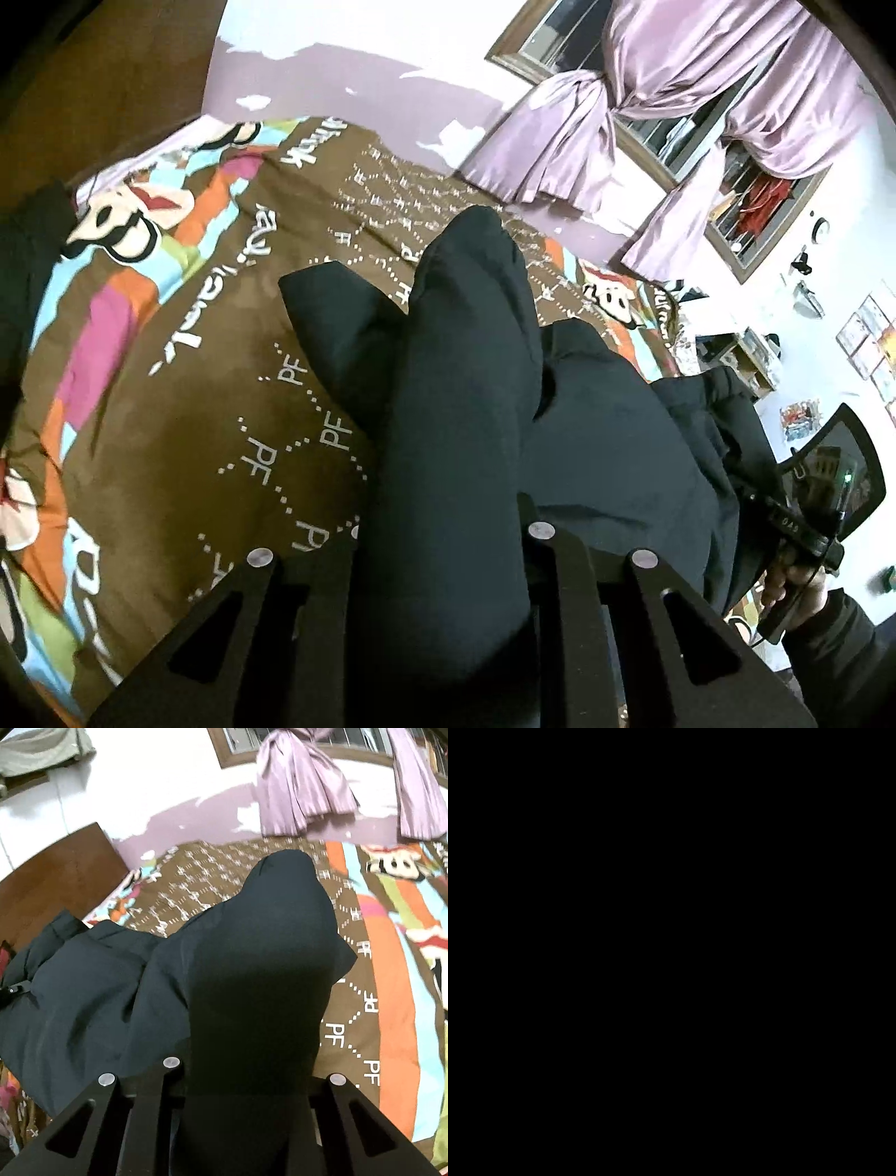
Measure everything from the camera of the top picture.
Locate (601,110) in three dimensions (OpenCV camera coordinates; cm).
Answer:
(50.2, -87.3, 79.5)

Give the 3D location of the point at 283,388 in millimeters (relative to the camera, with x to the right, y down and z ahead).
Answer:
(-149, 12, 284)

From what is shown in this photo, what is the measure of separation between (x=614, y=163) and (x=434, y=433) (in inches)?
50.64

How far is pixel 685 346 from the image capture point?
3.955ft

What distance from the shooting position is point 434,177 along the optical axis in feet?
2.914

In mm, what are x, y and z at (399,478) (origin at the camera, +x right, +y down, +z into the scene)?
(-13, 26, 85)

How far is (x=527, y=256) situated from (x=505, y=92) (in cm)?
61.9

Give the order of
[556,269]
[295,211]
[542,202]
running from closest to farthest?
[295,211] → [556,269] → [542,202]

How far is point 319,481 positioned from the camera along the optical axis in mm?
242

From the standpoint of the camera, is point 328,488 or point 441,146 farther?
point 441,146

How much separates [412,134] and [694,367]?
139.7 centimetres

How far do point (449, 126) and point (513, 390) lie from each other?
1.114 metres

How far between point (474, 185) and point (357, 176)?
517 mm

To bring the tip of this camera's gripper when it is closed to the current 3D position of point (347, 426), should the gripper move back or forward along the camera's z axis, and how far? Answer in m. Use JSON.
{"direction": "forward", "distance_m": 0.151}

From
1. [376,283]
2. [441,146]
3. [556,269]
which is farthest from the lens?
[441,146]

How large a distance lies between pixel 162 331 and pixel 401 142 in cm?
96.0

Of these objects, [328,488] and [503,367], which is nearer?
[503,367]

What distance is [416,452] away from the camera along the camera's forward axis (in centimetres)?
8.9

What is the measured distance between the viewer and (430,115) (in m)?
0.854

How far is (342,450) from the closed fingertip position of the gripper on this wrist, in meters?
0.163

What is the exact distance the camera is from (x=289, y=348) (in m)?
0.314

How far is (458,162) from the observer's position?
98.7cm

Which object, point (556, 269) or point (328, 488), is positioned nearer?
point (328, 488)

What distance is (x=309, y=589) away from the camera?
0.198 feet

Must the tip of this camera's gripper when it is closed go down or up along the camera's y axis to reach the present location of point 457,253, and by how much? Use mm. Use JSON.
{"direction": "up", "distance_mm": 86}

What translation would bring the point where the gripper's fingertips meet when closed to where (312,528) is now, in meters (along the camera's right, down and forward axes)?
(-0.099, 0.075, 0.086)

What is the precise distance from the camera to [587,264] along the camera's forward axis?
3.783 ft
